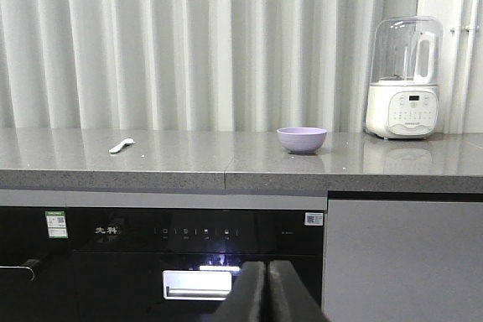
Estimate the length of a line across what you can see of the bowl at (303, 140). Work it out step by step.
Real size ≈ 11.6 cm
Opposite edges: (279, 140), (324, 140)
Size in the image = 324 - 279 = 45 px
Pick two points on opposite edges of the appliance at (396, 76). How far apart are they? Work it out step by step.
Real size ≈ 22.3 cm
Opposite edges: (371, 75), (437, 78)
Size in the image = √((437 - 371)² + (78 - 75)²) = 66 px
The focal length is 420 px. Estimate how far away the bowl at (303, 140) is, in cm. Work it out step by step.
Depth = focal length × real size / size in the image = 420 × 11.6 / 45 = 108.3 cm
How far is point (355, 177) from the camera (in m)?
0.895
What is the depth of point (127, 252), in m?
0.989
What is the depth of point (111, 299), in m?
1.026
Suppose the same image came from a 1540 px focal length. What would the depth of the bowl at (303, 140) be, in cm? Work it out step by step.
Depth = focal length × real size / size in the image = 1540 × 11.6 / 45 = 397.0 cm
